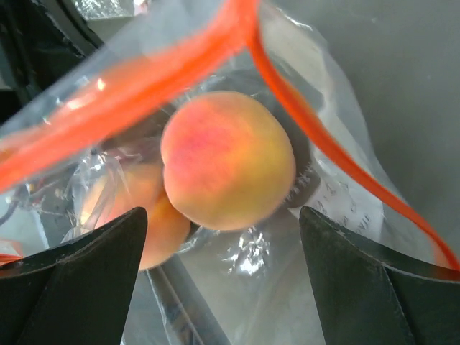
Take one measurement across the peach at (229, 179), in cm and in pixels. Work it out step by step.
True span: about 7.7 cm
Edges: (221, 91), (235, 229)
Span in the image = sqrt((235 - 221)^2 + (229 - 91)^2) = 139 px
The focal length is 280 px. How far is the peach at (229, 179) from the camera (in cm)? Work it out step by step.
Depth = focal length * true span / span in the image = 280 * 7.7 / 139 = 15.5 cm
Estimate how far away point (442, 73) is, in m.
0.142
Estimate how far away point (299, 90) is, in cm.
17.8
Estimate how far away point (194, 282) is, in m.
0.219
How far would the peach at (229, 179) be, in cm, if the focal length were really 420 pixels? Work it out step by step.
Depth = focal length * true span / span in the image = 420 * 7.7 / 139 = 23.3 cm
